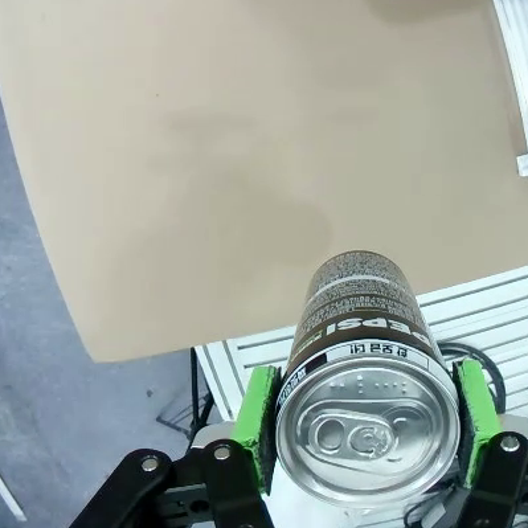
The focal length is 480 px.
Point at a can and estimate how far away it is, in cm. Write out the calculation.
Location: (363, 397)
Edges: (283, 379), (453, 379)
Apparent span = 453 − 283 = 170 px
True span ≈ 4.4 cm
Distance from the camera = focal length × true span ÷ apparent span = 480 × 4.4 ÷ 170 = 12.4 cm
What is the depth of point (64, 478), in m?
1.70
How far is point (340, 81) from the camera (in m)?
0.41
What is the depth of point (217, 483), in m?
0.09
